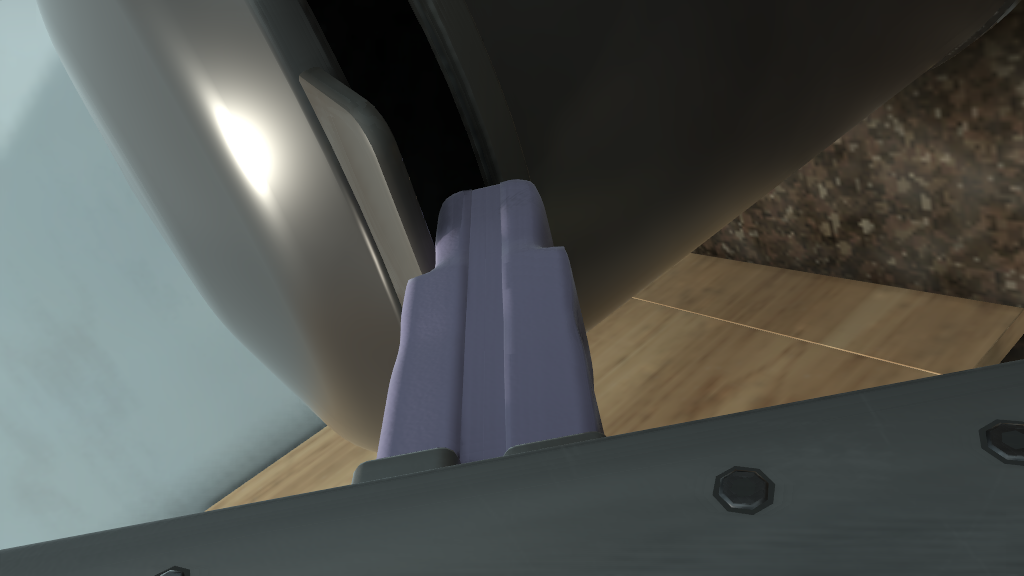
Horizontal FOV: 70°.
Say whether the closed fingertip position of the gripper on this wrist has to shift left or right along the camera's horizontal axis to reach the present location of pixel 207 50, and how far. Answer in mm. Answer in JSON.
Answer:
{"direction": "left", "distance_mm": 55}

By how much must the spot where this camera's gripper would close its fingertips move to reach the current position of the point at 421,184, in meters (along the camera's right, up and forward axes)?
(-0.046, 0.043, 0.241)

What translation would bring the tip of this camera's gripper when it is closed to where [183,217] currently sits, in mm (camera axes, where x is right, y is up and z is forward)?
(-79, 5, 30)

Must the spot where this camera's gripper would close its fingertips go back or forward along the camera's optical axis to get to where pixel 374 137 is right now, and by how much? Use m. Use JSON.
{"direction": "back", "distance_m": 0.032}

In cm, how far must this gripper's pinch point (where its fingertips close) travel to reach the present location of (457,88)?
3.2

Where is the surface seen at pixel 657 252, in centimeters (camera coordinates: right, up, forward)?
(4.6, 1.1, 23.2)

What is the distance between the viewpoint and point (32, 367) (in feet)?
1.66

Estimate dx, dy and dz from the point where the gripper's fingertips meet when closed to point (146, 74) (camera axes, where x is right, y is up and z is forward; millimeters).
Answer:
(-74, 32, 0)

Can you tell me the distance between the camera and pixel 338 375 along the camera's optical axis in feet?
0.59

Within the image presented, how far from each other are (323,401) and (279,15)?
111mm

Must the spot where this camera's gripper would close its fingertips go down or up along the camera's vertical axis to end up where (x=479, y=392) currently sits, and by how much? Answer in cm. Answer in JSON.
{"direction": "down", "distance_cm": 2.6}

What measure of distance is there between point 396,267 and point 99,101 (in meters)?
0.10

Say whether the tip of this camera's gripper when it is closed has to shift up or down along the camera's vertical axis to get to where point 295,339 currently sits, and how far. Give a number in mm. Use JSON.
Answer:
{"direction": "down", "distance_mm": 26}

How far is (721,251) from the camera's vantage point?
639 millimetres

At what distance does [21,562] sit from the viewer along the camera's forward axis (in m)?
0.07

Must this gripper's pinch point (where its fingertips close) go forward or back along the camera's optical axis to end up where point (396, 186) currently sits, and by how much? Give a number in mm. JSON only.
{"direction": "back", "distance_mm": 27}

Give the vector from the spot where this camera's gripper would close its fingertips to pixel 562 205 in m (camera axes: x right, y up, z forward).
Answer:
(0.015, 0.008, 0.029)

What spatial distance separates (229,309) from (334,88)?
10.1 centimetres

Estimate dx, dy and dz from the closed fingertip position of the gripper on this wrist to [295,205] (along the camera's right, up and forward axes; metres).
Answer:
(-0.041, 0.004, -0.004)

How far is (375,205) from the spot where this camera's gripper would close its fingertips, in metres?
0.03
